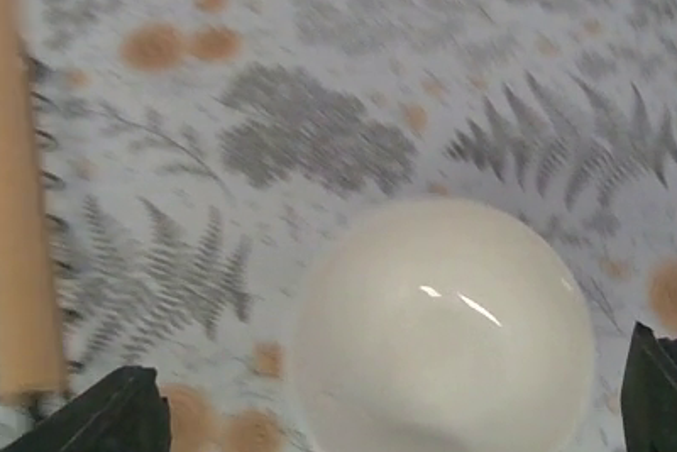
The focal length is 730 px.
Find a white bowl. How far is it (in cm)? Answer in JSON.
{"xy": [444, 351], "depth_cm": 31.9}
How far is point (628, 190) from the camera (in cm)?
44.8
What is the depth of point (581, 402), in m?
0.275
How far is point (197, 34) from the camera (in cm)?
48.5
